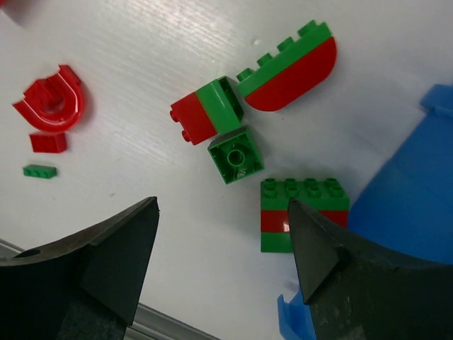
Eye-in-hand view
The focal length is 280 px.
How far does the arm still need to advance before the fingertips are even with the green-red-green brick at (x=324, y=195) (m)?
Around 0.035 m to go.
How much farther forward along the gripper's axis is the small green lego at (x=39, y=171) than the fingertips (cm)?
About 6.9 cm along the axis.
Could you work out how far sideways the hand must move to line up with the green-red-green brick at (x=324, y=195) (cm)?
That's 7.3 cm to the right.
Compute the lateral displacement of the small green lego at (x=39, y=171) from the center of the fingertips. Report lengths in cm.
It comes to 16.2 cm to the left.
